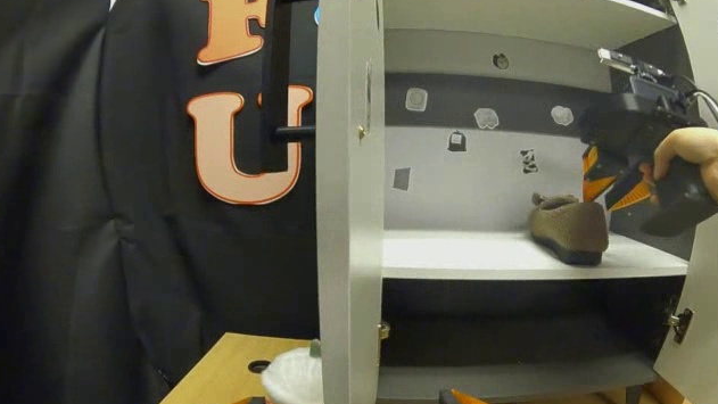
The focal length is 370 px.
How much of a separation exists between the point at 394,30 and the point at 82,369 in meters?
1.065

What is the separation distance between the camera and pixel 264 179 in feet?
2.533

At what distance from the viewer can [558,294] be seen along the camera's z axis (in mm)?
637

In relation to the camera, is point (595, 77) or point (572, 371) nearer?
point (572, 371)

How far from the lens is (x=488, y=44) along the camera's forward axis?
0.591m

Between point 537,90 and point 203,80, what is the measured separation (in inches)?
28.75

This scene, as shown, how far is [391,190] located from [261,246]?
344 mm

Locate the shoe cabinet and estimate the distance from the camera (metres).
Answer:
[512, 2], 0.450 metres

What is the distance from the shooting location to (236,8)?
30.18 inches

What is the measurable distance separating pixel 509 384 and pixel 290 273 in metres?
0.538

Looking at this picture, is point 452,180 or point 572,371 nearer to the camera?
point 572,371

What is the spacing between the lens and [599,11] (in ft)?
1.325

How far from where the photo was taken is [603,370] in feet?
1.336

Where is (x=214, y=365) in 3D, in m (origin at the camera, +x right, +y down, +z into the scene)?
(-0.305, 0.384, 0.647)

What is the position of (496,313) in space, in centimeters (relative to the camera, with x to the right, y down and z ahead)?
(27.1, 24.2, 64.3)

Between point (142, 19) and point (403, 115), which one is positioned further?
point (142, 19)

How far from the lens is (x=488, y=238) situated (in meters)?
0.564

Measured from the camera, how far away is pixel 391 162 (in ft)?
2.078
